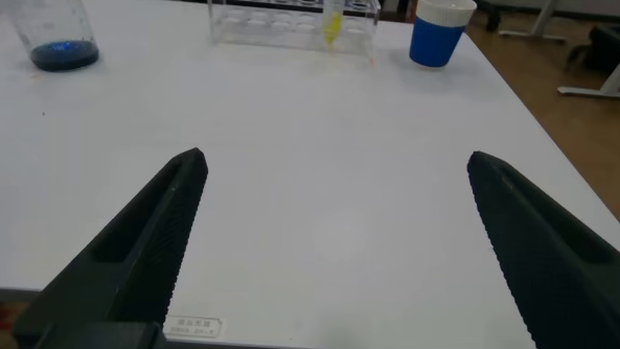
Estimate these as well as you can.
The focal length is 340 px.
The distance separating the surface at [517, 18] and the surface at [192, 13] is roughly 352.2 cm.
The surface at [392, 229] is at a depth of 27.6 cm.
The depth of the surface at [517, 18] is 312.6 cm.
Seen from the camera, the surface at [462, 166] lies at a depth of 34.1 cm.
